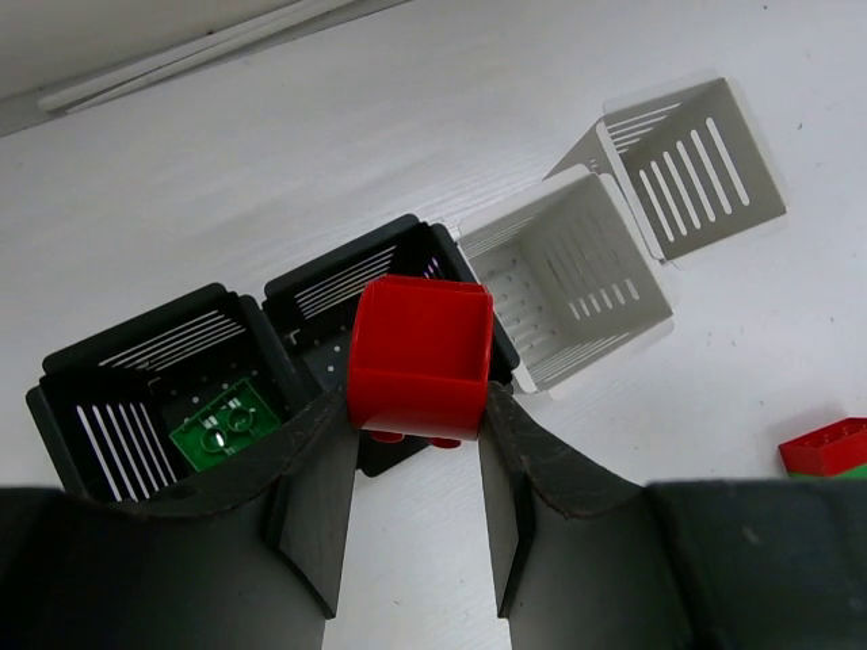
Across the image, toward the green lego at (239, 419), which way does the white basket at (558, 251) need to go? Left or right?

Left

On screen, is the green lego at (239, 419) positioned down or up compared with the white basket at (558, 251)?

Down

